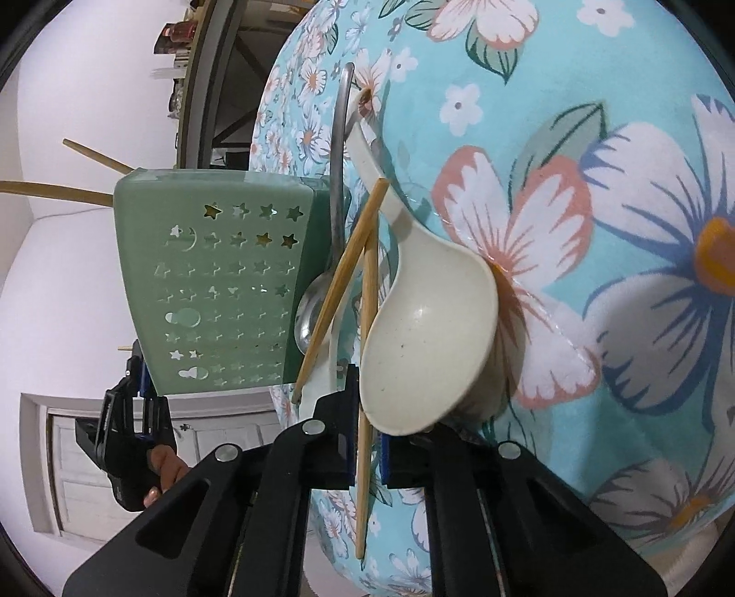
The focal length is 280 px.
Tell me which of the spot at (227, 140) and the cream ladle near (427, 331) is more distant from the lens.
spot at (227, 140)
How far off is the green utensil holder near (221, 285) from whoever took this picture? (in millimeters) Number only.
168
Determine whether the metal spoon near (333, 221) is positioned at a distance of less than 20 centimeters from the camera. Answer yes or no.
yes
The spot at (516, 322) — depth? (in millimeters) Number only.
68
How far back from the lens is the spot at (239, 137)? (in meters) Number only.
1.590
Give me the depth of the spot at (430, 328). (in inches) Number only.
3.5
